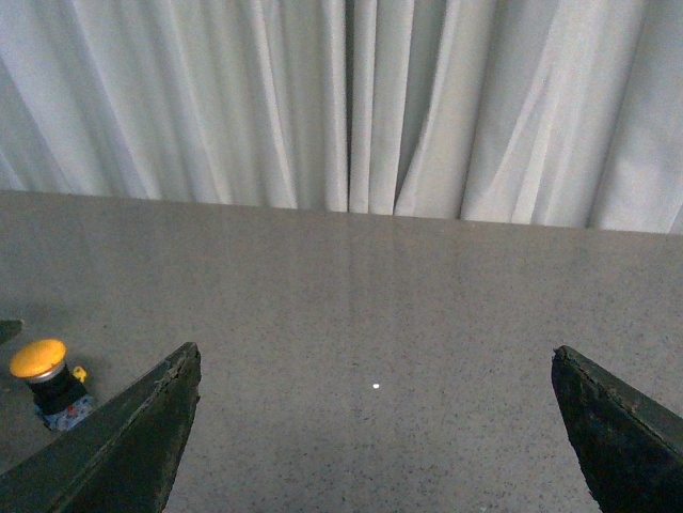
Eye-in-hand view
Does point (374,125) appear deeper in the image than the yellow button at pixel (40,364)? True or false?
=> true
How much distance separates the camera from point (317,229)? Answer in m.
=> 0.638m
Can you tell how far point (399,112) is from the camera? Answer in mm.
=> 556mm
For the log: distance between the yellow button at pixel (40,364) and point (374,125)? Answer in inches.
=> 18.1in
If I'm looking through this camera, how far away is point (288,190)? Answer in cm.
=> 68.1cm
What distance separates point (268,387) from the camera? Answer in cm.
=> 38.0cm
